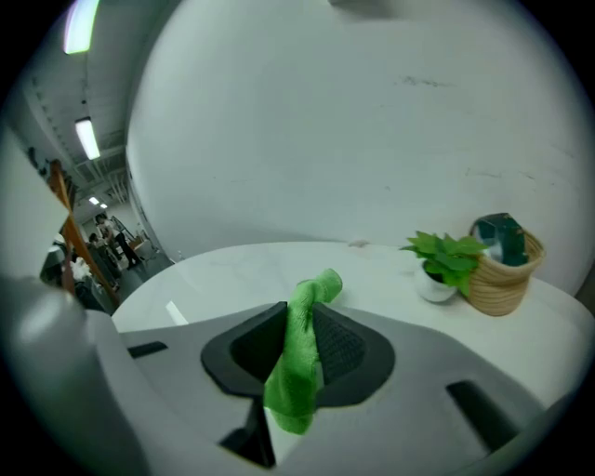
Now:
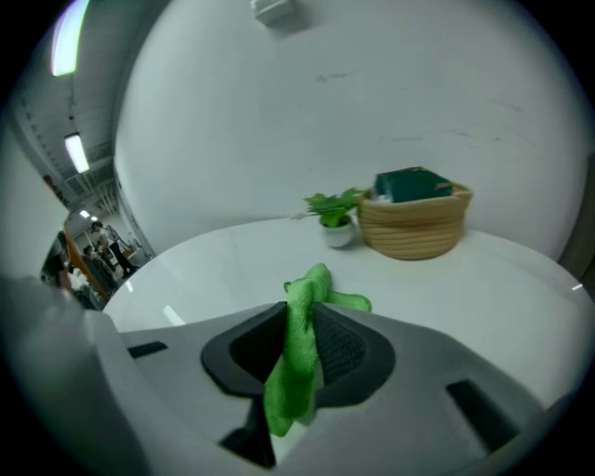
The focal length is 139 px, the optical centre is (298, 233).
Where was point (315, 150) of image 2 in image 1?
[405, 168]
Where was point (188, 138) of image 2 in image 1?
[217, 127]
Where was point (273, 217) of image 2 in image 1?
[326, 239]
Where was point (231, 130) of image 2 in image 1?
[283, 121]
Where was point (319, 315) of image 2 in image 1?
on the gripper
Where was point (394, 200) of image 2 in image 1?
[504, 258]
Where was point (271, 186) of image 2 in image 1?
[332, 202]
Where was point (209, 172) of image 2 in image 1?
[242, 172]
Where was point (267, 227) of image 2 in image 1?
[323, 255]
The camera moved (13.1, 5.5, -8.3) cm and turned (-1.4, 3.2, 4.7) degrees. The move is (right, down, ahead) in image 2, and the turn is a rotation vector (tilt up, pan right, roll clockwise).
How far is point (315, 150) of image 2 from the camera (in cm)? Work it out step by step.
Same point in image 1: (405, 168)
Lens distortion: too large to triangulate
Depth ≈ 29.1 cm
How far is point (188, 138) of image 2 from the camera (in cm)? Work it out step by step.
Same point in image 1: (217, 127)
Lens distortion: too large to triangulate
Depth ≈ 39.9 cm
